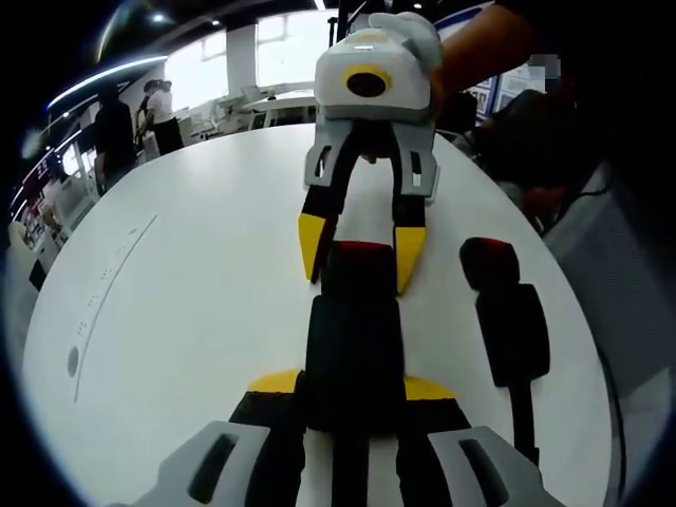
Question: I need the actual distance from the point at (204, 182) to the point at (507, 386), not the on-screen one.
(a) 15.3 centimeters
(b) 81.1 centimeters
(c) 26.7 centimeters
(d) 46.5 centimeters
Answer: (d)

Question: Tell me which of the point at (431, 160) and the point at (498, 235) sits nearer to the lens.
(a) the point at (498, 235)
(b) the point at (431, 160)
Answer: (b)

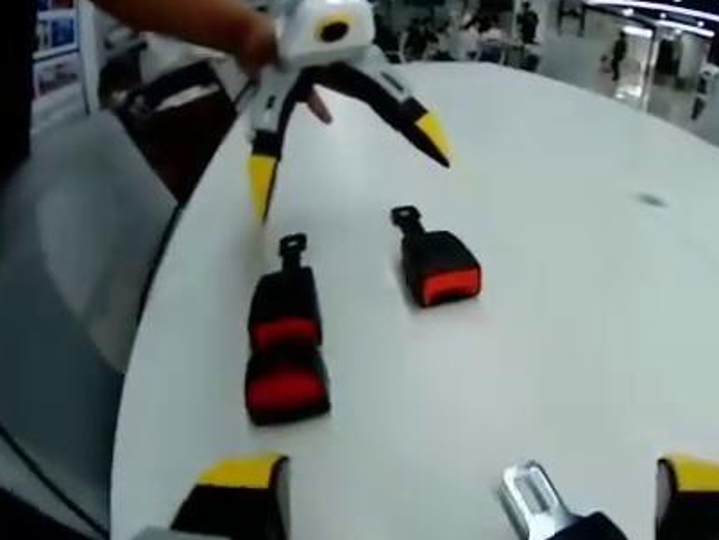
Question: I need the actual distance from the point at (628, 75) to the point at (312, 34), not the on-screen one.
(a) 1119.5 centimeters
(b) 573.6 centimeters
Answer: (b)

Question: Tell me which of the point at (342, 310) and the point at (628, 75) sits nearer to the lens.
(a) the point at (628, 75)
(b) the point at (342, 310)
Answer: (b)

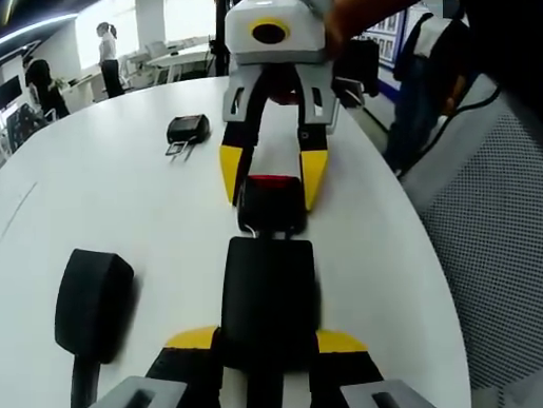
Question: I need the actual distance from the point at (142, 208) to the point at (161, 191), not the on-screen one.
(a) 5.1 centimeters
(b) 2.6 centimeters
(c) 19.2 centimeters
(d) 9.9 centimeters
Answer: (b)

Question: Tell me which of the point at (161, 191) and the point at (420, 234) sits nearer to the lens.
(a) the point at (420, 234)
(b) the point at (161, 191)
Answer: (a)

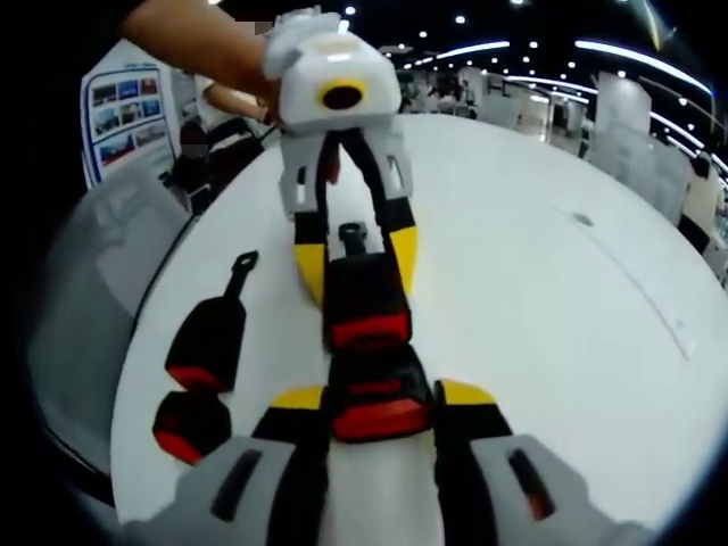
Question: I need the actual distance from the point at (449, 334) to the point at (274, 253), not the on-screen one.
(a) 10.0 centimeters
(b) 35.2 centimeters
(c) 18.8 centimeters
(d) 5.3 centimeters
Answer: (c)

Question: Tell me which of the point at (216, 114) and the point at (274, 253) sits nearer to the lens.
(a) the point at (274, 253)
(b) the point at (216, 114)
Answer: (a)

